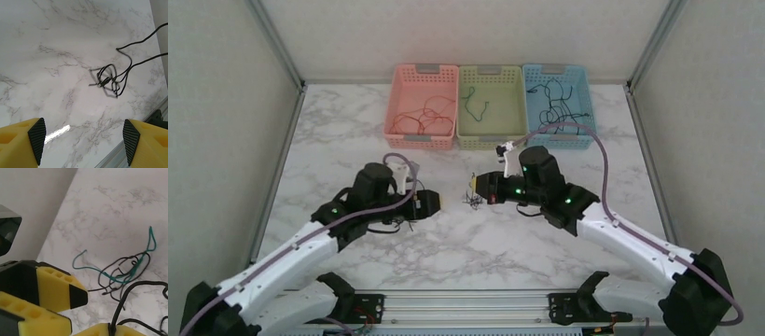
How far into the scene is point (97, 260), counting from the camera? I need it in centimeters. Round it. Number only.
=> 43
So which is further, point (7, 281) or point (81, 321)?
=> point (81, 321)
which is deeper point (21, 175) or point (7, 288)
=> point (21, 175)
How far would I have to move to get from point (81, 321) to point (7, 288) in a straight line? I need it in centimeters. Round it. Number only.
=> 24
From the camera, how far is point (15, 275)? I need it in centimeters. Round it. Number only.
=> 22
